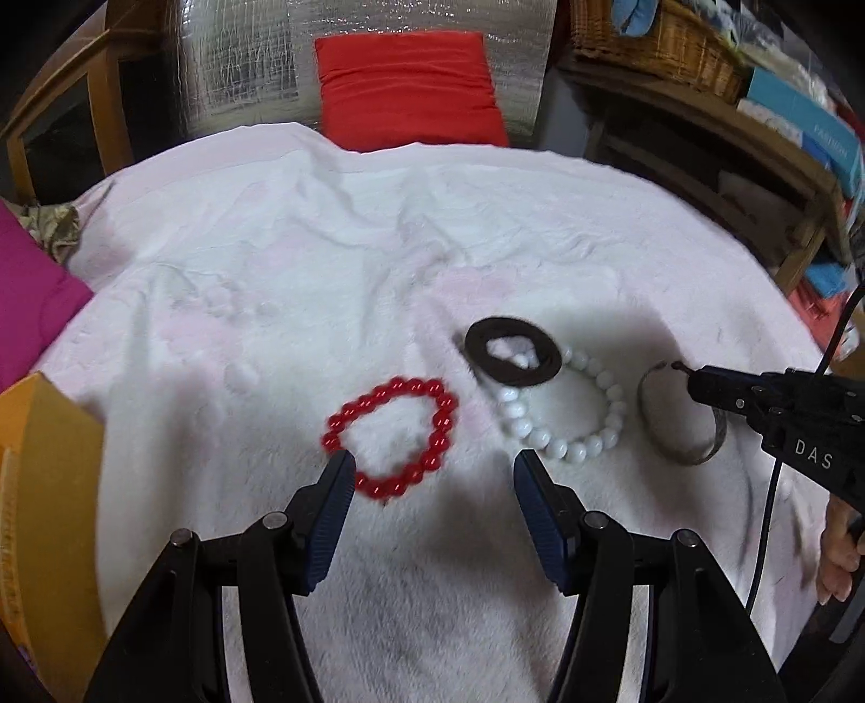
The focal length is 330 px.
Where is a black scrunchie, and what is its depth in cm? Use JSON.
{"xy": [493, 328], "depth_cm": 16.6}
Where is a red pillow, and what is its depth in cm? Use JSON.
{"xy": [412, 86], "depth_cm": 49.9}
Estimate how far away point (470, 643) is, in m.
0.088
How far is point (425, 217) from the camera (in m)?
0.255
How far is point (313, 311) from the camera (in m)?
0.181
